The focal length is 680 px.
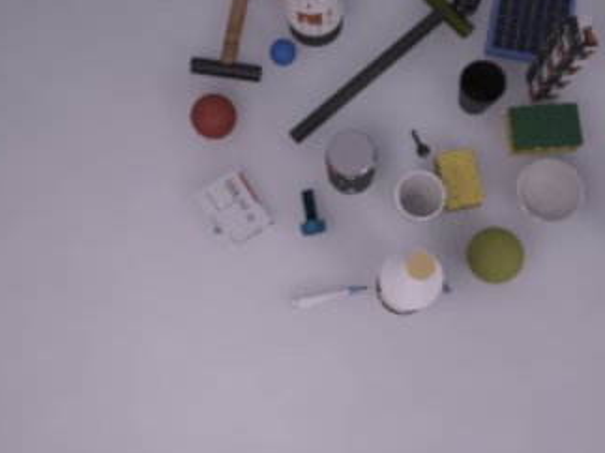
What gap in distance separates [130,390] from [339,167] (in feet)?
1.452

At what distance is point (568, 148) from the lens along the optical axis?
1014mm

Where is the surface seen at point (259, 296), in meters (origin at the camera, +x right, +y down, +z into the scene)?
(-0.062, 0.103, 1.025)

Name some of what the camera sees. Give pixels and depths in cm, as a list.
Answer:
- sponge [459, 178]: 100.3 cm

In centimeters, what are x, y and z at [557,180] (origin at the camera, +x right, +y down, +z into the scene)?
(38.7, -7.0, 101.6)

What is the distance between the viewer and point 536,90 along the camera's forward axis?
3.326 feet

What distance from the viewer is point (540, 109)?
101.2 centimetres

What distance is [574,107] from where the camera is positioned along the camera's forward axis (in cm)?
100.9

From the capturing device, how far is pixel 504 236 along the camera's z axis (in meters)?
0.945

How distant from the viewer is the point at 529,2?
1062mm

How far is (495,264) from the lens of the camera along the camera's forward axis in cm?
93.7

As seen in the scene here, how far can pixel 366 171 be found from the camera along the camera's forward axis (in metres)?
0.940
